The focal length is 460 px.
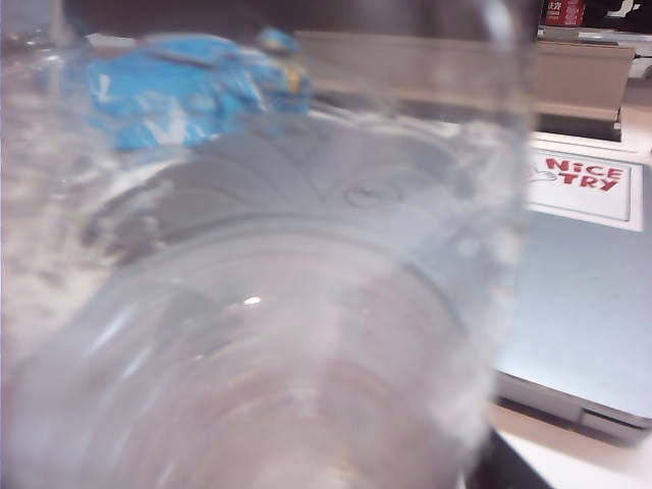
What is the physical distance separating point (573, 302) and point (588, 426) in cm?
5.8

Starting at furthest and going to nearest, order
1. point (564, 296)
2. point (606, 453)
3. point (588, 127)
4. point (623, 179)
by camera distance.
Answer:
point (588, 127) → point (623, 179) → point (564, 296) → point (606, 453)

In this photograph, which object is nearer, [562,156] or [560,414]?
[560,414]

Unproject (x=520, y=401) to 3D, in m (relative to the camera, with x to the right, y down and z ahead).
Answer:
(0.078, 0.066, 0.192)

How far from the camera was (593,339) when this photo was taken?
20.0cm

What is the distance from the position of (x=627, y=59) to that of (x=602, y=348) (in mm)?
371

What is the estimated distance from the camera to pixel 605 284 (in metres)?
0.226

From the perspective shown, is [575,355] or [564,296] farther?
[564,296]

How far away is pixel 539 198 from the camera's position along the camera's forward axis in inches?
11.56

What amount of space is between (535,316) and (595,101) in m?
0.354

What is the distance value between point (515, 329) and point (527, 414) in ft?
0.116

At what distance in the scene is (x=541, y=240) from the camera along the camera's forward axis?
257 millimetres

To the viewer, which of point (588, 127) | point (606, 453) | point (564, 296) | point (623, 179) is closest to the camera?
point (606, 453)

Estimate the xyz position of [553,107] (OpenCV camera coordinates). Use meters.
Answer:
(0.229, -0.140, 0.482)

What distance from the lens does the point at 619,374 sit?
185mm

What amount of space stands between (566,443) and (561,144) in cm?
28.9

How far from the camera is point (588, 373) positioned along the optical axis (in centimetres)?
18.6

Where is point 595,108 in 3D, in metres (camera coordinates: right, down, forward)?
(0.266, -0.136, 0.469)

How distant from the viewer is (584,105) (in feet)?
1.551

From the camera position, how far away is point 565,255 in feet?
0.808

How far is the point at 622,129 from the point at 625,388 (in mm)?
330

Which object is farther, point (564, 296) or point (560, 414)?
point (564, 296)

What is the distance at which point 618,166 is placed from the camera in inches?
12.74
